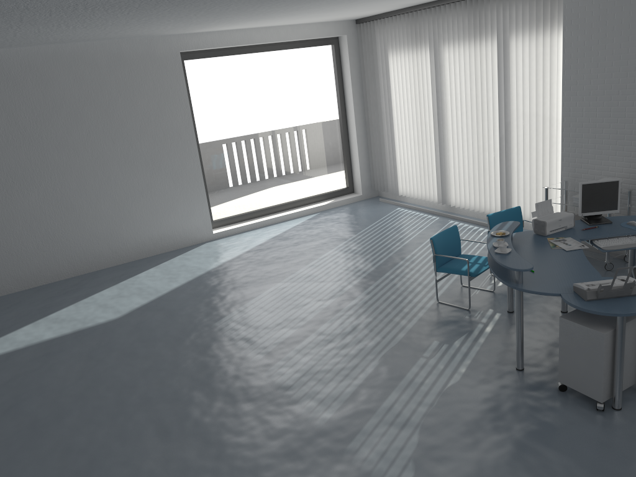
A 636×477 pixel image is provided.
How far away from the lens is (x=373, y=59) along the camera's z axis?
31.2 ft

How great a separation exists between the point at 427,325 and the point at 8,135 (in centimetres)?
596

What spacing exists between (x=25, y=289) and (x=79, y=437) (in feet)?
14.1

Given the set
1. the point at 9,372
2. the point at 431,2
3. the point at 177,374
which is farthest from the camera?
the point at 431,2

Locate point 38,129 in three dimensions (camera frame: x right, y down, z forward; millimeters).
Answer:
(-3801, -1481, 7483)

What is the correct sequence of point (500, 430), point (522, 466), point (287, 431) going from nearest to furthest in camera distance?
point (522, 466), point (500, 430), point (287, 431)

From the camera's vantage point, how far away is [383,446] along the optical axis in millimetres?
3751

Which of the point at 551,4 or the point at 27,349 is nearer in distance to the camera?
the point at 27,349

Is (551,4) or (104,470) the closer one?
(104,470)

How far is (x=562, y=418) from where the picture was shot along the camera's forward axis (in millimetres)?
3815

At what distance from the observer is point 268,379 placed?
15.6ft

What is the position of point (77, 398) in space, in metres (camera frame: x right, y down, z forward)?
(-2.10, 1.40, 4.83)

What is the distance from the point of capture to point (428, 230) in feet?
26.8

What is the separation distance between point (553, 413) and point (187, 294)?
4.49m

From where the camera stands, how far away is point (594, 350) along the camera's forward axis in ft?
12.3

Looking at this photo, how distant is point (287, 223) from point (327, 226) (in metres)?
0.82

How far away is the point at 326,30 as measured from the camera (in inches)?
369

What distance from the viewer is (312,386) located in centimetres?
457

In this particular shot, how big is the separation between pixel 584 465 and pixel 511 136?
16.1 ft

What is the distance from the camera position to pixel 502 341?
16.1 feet

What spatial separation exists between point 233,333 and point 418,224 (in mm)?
3934

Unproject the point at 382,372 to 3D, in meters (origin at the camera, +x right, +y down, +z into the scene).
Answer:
(0.55, 1.13, 4.64)

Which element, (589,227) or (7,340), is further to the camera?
(7,340)
